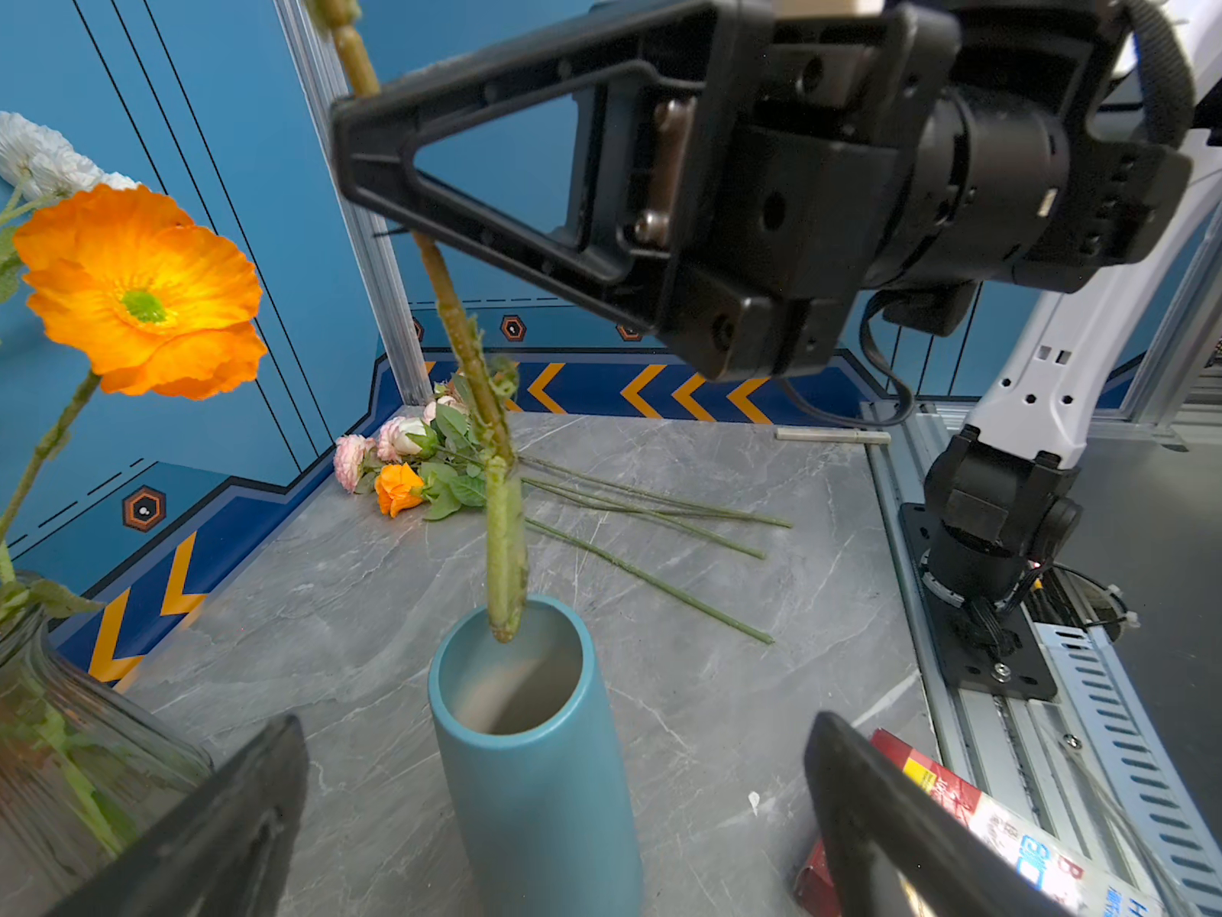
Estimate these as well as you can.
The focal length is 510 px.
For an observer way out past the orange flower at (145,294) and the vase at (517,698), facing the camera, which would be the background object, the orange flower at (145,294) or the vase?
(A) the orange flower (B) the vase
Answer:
A
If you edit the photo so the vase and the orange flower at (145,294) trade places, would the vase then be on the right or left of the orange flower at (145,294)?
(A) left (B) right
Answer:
A
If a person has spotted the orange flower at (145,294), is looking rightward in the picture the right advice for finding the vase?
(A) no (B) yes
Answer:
B
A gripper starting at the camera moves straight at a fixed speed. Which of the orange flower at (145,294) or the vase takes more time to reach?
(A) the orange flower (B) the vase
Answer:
B
